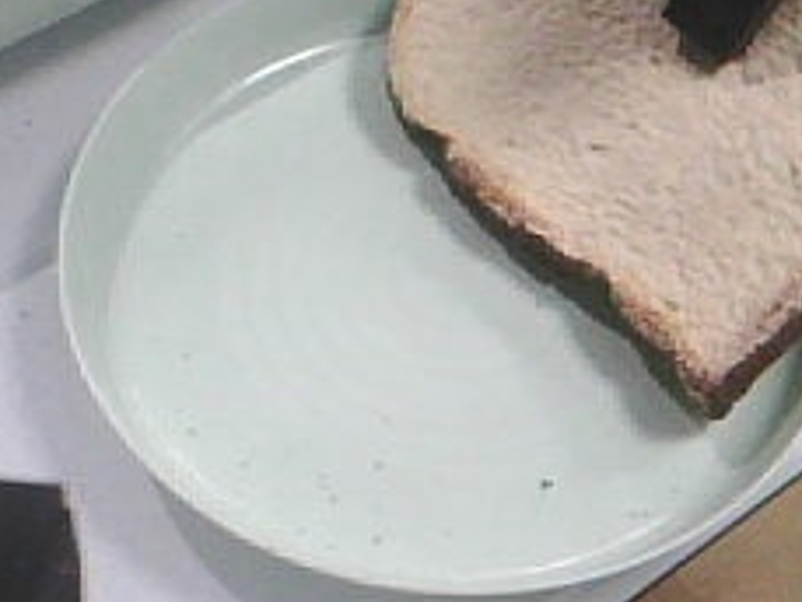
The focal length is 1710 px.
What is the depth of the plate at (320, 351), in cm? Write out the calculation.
True size ≈ 17.2 cm
Opposite edges: (126, 85), (668, 550)
Apparent size = √((668 − 126)² + (550 − 85)²) = 714 px
Distance from the camera = focal length × true size ÷ apparent size = 1710 × 17.2 ÷ 714 = 41.2 cm
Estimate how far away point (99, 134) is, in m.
0.411
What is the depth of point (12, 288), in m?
0.411
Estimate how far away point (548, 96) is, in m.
0.423
